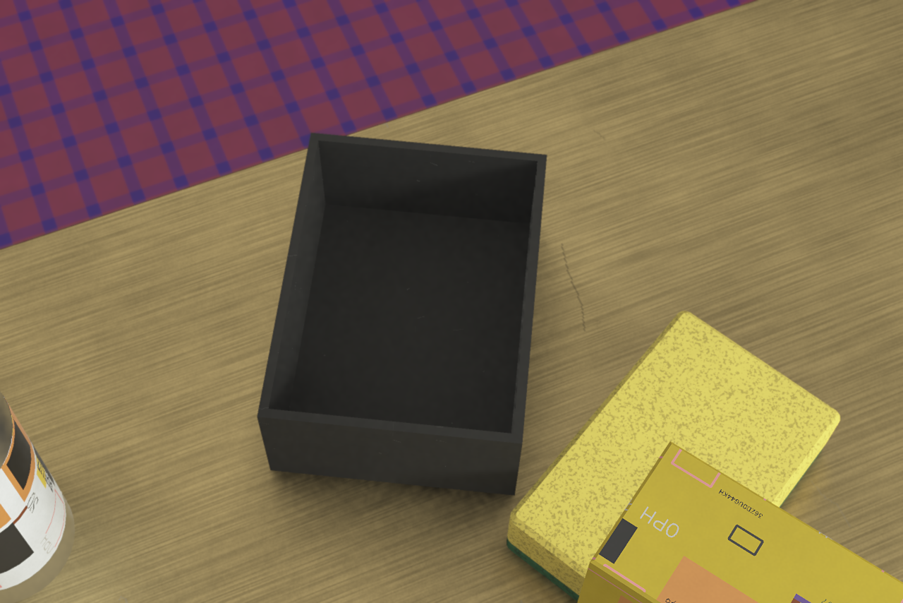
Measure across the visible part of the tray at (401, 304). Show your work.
Real span: about 12.9 cm
Edge pixels: (384, 481), (418, 143)
Span in pixels = sqrt((418 - 384)^2 + (481 - 143)^2) = 340 px
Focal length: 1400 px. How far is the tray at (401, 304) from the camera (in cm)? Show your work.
Depth = focal length * real span / span in pixels = 1400 * 12.9 / 340 = 53.1 cm
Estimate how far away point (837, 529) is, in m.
0.51
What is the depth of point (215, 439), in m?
0.53
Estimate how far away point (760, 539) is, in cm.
33.9
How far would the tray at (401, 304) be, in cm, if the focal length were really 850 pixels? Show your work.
Depth = focal length * real span / span in pixels = 850 * 12.9 / 340 = 32.2 cm
